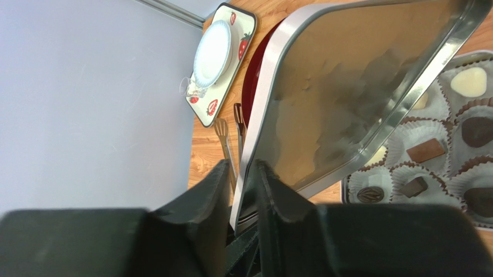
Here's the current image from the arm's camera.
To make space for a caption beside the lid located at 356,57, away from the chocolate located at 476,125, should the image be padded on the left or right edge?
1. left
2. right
1
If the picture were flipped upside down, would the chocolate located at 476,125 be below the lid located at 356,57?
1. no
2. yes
1
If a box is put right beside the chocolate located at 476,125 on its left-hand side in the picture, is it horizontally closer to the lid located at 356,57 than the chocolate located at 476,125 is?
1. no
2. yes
2
